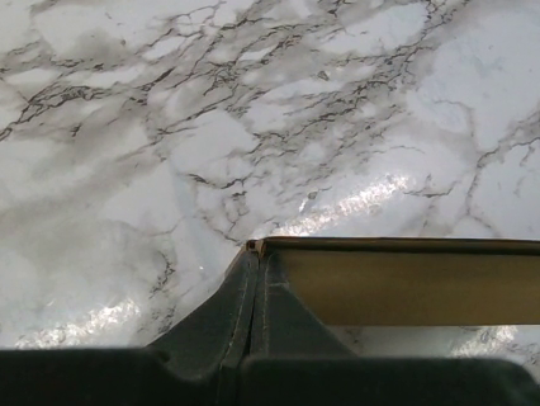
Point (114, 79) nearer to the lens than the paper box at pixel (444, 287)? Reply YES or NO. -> NO
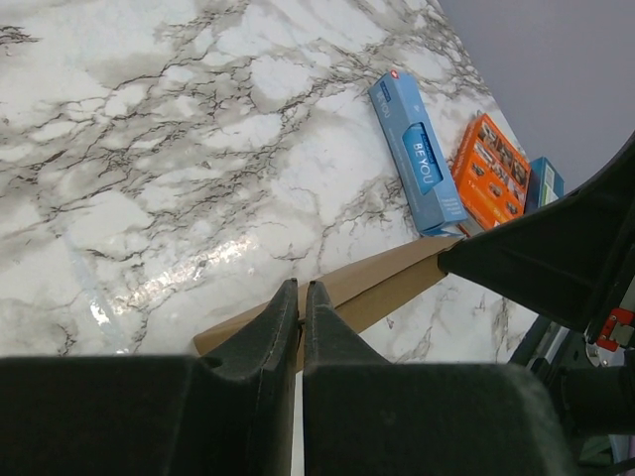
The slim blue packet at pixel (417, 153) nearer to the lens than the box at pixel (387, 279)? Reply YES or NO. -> NO
